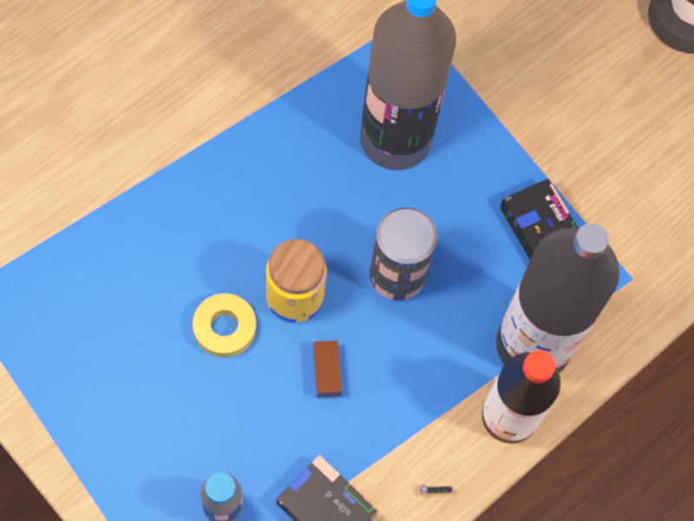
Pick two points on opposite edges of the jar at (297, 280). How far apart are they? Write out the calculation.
Real size ≈ 6.3 cm
Endpoints: (266, 280), (324, 280)
Size in the image = 324 − 266 = 58 px
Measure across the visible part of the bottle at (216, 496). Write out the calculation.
Real size ≈ 4.2 cm
Endpoints: (200, 496), (241, 496)
Size in the image = 241 − 200 = 41 px
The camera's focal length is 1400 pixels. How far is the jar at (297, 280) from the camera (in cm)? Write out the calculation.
Distance = focal length × real size ÷ size in the image = 1400 × 6.3 ÷ 58 = 152.1 cm
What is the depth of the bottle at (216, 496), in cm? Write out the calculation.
Distance = focal length × real size ÷ size in the image = 1400 × 4.2 ÷ 41 = 143.4 cm
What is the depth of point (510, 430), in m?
1.509
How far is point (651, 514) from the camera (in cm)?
221.4
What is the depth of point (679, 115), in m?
1.724
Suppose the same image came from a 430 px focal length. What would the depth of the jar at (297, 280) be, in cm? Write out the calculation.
Distance = focal length × real size ÷ size in the image = 430 × 6.3 ÷ 58 = 46.7 cm
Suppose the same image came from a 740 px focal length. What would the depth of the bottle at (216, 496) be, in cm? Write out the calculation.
Distance = focal length × real size ÷ size in the image = 740 × 4.2 ÷ 41 = 75.8 cm
